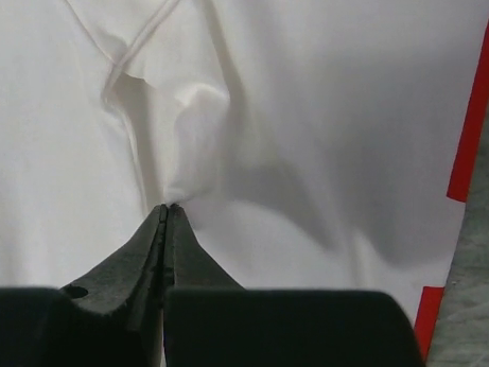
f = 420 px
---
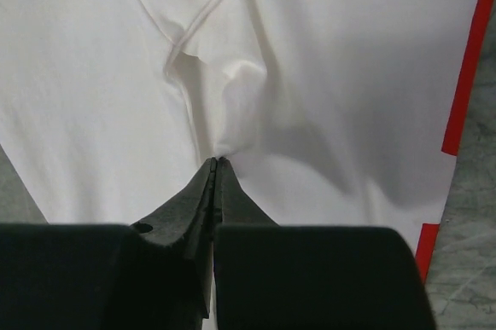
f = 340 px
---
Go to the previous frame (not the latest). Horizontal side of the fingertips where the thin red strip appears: right
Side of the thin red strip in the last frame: right.
